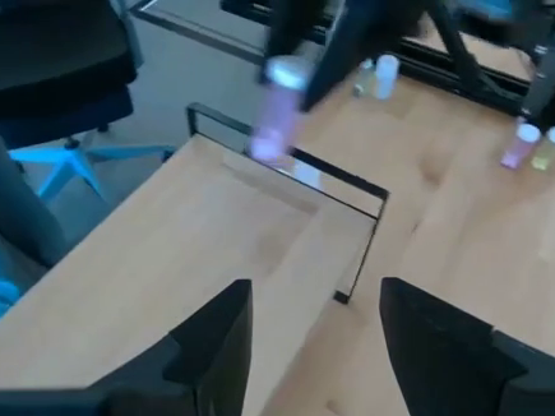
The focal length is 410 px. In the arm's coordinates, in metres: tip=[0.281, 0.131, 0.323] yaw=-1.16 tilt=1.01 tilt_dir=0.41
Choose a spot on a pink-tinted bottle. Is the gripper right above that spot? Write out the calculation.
Pink-tinted bottle: at (277, 107)
Spot straight below the gripper: below the image
Gap right in the image ≈ -0.014 m
Gap up in the image ≈ 0.147 m
Image right, in the arm's axes = (cos(yaw), sin(yaw)) = (cos(-1.16), sin(-1.16)) = (0.399, -0.917)
Image up, in the arm's axes = (-sin(yaw), cos(yaw)) = (0.917, 0.399)
Move = gap right × image right + gap up × image up = -0.014 × (0.399, -0.917) + 0.147 × (0.917, 0.399) = (0.129, 0.071) m
New position = tip + move = (0.281, 0.131) + (0.129, 0.071) = (0.410, 0.202) m
Distance to move = √(0.129² + 0.071²) = 0.147 m
Lined up (within 0.02 m)? 0.147 ≥ 0.02, so no
